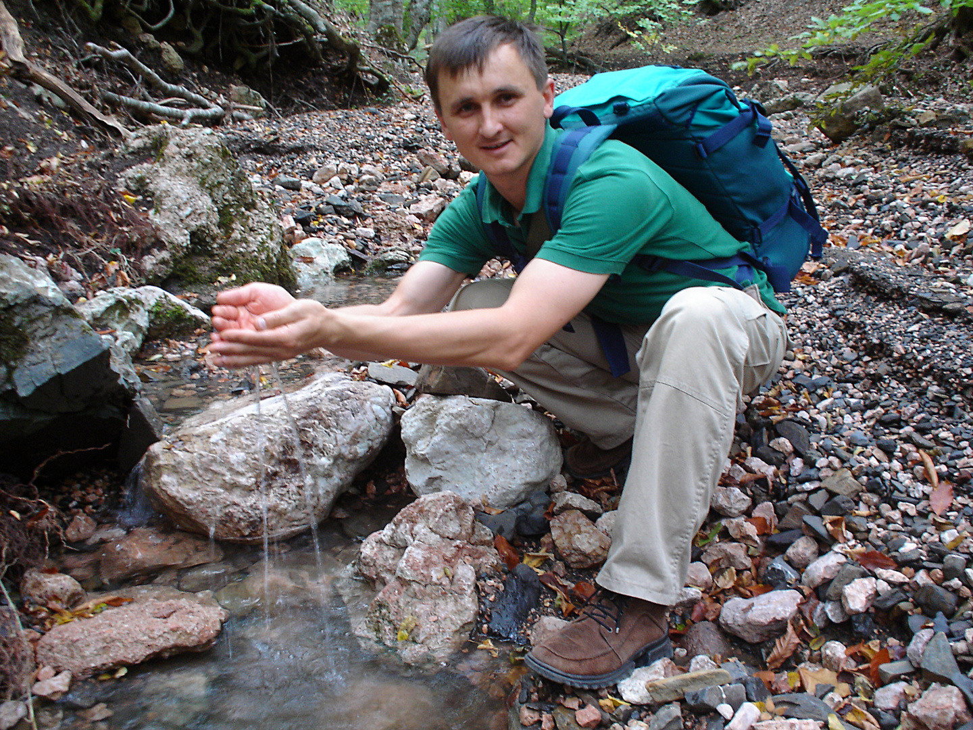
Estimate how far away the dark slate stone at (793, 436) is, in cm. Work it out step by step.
Edge pixels: (779, 421), (809, 449)
True size ≈ 19.3 cm
Size in pixels = √((809 - 779)² + (449 - 421)²) = 41 px
Focal length ≈ 670 px
Depth = focal length × true size / size in pixels = 670 × 19.3 / 41 = 315.4 cm
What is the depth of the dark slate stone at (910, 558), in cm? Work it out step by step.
Edge pixels: (893, 557), (924, 551)
True size ≈ 11.4 cm
Size in pixels = √((924 - 893)² + (557 - 551)²) = 32 px
Depth = focal length × true size / size in pixels = 670 × 11.4 / 32 = 238.7 cm
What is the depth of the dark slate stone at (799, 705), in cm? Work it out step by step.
Edge pixels: (772, 701), (832, 709)
True size ≈ 18.0 cm
Size in pixels = √((832 - 772)² + (709 - 701)²) = 61 px
Depth = focal length × true size / size in pixels = 670 × 18.0 / 61 = 197.7 cm
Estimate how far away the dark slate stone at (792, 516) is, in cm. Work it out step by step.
Edge pixels: (802, 502), (780, 530)
True size ≈ 14.6 cm
Size in pixels = √((802 - 780)² + (530 - 502)²) = 36 px
Depth = focal length × true size / size in pixels = 670 × 14.6 / 36 = 271.7 cm
